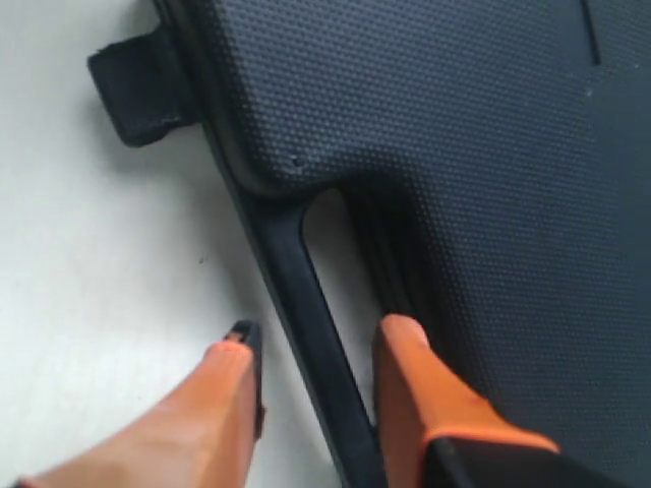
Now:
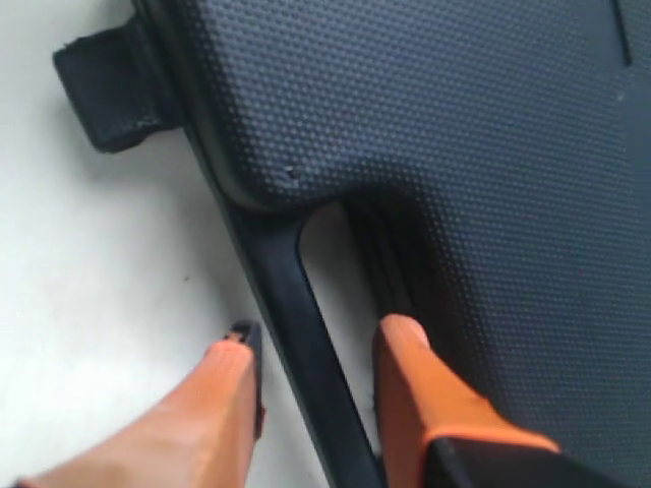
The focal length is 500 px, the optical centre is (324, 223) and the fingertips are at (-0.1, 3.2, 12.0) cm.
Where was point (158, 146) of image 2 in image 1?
[178, 141]
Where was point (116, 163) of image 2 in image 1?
[140, 157]
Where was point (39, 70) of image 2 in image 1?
[73, 73]
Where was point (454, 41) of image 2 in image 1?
[439, 44]
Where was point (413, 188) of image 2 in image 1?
[402, 175]
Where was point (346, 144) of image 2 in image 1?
[343, 136]
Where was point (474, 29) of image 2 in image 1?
[457, 34]
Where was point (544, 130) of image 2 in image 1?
[519, 123]
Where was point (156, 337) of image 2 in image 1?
[172, 317]
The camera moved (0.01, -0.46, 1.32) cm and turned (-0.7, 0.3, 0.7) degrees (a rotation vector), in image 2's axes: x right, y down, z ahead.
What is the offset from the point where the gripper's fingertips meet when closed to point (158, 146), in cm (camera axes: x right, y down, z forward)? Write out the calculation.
Match in image 1: (178, 141)
Lens distortion: small
With the camera's turn undone = (178, 141) rotated by (0.7, -0.3, -0.7) degrees = (174, 136)
Parallax in x = 174 − 158 = 16 px
Pixels from centre = 174 − 324 = -150 px
Depth = (focal length × move right − pixels from centre × move ahead) ÷ parallax = (500 × 0.01 − (-150) × 1.32) ÷ 16 = (5 − (-198)) ÷ 16 = 203 ÷ 16 = 12.7 cm
Right of the camera = (x − centre x) × depth ÷ focal length = (158 − 324) × 12.7 ÷ 500 = -4.2 cm
Down from the camera = (y − centre y) × depth ÷ focal length = (146 − 223) × 12.7 ÷ 500 = -2.0 cm
Offset = (right, down, depth) − fingertips = (-4.2, -2.0, 12.7) − (-0.1, 3.2, 12.0) = (-4.1, -5.2, 0.7) cm
Is that point where the fingertips would close? no
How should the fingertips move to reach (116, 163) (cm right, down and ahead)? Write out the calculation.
Match in image 1: (140, 157)
Lens distortion: small
With the camera's turn undone = (140, 157) rotated by (0.7, -0.3, -0.7) degrees = (136, 153)
Parallax in x = 136 − 116 = 20 px
Pixels from centre = 136 − 324 = -188 px
Depth = (focal length × move right − pixels from centre × move ahead) ÷ parallax = (500 × 0.01 − (-188) × 1.32) ÷ 20 = (5 − (-248.16)) ÷ 20 = 253.16 ÷ 20 = 12.7 cm
Right of the camera = (x − centre x) × depth ÷ focal length = (116 − 324) × 12.7 ÷ 500 = -5.3 cm
Down from the camera = (y − centre y) × depth ÷ focal length = (163 − 223) × 12.7 ÷ 500 = -1.5 cm
Offset = (right, down, depth) − fingertips = (-5.3, -1.5, 12.7) − (-0.1, 3.2, 12.0) = (-5.2, -4.7, 0.7) cm
Is that point where the fingertips would close? no
